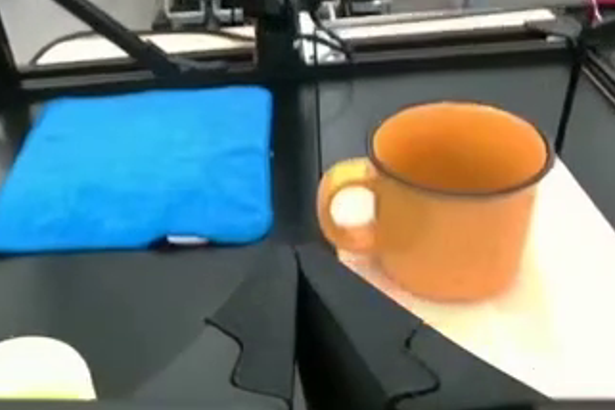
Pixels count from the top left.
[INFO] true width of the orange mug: 12.0cm
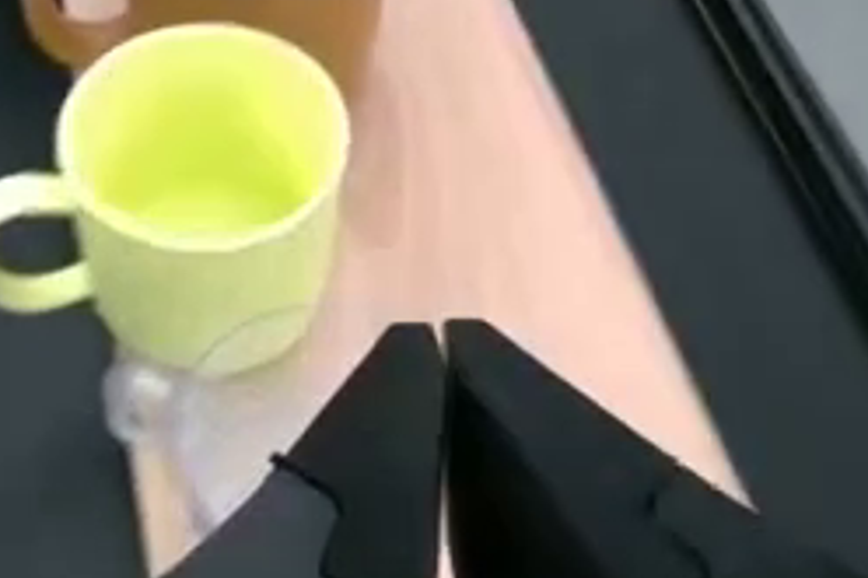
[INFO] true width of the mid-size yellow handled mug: 8.5cm
